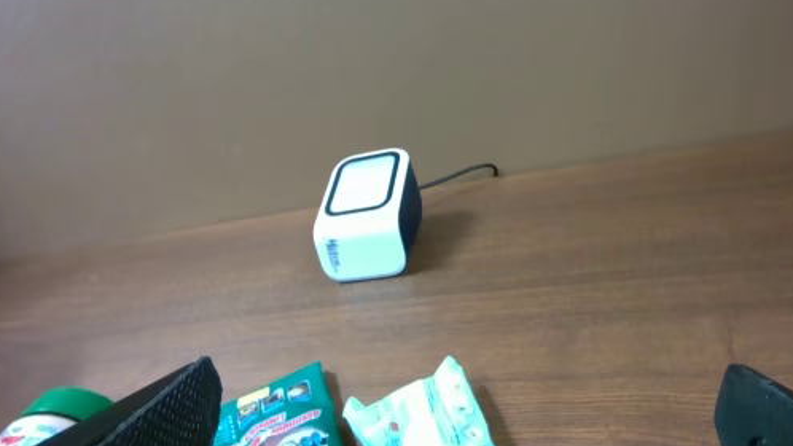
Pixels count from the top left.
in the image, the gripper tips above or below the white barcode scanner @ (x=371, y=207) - below
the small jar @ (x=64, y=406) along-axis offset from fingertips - 7.0 inches
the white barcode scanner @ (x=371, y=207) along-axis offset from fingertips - 14.7 inches
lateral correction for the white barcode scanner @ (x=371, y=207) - left
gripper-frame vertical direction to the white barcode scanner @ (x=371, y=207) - down
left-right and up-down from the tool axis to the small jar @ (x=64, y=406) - 10.6 inches to the left / 7.7 inches down
